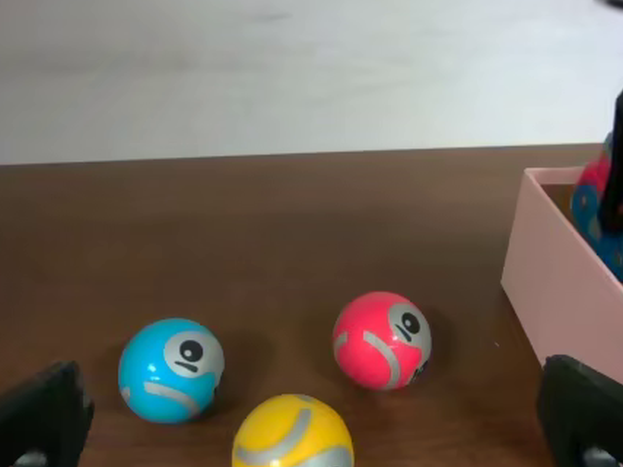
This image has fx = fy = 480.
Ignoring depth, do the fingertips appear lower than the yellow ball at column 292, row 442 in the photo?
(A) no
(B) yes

(A) no

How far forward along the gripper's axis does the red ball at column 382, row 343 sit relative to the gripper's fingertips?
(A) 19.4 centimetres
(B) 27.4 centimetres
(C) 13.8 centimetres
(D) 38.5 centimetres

(C) 13.8 centimetres

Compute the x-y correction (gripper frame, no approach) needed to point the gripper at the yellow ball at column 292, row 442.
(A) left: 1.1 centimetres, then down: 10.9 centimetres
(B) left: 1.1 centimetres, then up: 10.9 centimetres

(A) left: 1.1 centimetres, then down: 10.9 centimetres

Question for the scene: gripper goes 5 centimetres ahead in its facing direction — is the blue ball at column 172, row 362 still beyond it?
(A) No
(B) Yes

(B) Yes

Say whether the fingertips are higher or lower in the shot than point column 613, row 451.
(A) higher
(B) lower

(A) higher

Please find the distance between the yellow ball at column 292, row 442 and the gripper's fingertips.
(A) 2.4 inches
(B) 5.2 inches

(B) 5.2 inches

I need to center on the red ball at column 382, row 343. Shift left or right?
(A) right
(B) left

(A) right

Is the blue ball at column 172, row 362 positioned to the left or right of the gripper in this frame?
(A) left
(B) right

(A) left

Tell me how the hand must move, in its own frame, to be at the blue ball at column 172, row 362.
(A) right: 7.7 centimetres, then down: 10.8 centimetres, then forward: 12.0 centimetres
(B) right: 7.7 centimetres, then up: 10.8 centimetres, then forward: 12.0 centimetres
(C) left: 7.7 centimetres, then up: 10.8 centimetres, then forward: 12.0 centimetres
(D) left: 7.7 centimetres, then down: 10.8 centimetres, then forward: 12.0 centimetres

(D) left: 7.7 centimetres, then down: 10.8 centimetres, then forward: 12.0 centimetres

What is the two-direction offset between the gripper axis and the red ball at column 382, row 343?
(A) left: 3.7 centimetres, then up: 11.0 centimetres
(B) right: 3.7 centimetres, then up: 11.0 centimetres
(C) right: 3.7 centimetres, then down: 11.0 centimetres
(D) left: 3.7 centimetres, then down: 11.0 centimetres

(C) right: 3.7 centimetres, then down: 11.0 centimetres

